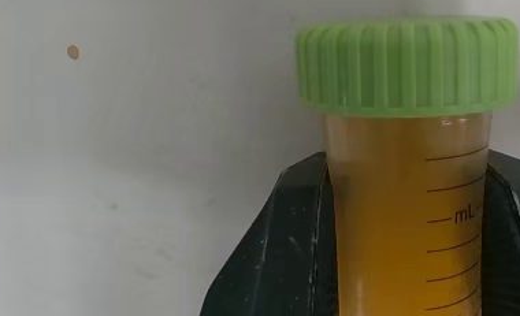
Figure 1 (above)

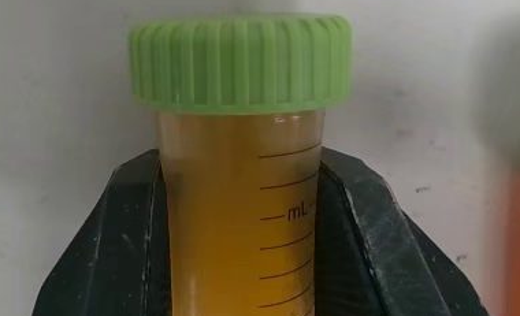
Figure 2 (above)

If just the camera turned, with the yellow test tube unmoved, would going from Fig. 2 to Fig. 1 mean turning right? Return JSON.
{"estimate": "no"}

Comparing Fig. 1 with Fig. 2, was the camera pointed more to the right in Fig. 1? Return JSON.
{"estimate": "no"}

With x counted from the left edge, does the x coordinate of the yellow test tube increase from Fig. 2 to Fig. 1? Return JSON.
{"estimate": "yes"}

